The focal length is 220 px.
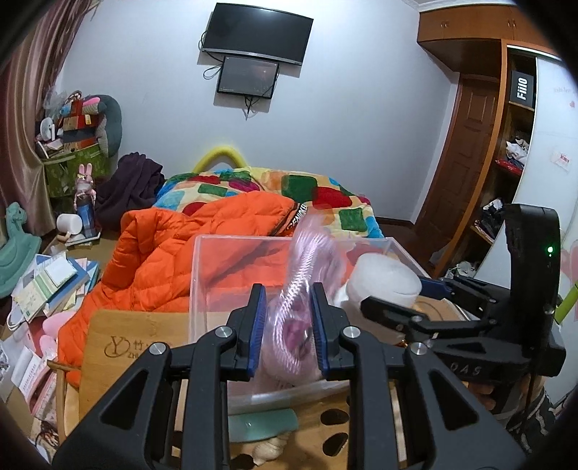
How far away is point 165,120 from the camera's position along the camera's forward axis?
1299 millimetres

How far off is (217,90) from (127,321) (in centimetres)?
157.6

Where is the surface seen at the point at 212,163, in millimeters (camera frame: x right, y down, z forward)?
(-587, -549, 1579)

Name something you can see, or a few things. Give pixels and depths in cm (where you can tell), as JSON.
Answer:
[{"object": "shell", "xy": [271, 448]}, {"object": "tub", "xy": [386, 278], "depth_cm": 16.8}, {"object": "orange jacket", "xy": [159, 256], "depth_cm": 29.3}, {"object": "clear plastic bin", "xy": [202, 274]}, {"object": "wooden table", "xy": [119, 343], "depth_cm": 15.2}]

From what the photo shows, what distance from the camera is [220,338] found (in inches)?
2.89

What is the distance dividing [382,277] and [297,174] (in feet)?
2.88

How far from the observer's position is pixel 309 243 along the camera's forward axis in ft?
0.54

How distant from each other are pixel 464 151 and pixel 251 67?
2.10 metres

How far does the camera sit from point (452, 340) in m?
0.09

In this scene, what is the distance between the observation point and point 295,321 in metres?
0.13

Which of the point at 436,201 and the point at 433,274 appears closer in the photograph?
the point at 433,274

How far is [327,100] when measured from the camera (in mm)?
1521

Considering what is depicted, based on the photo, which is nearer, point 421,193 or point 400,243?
point 400,243

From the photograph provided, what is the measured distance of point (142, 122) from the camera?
4.071 ft

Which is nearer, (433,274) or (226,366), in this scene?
(226,366)

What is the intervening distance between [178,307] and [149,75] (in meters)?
1.74

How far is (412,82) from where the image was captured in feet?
4.97

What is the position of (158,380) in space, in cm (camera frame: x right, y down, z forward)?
(-4.1, 4.5, 4.9)
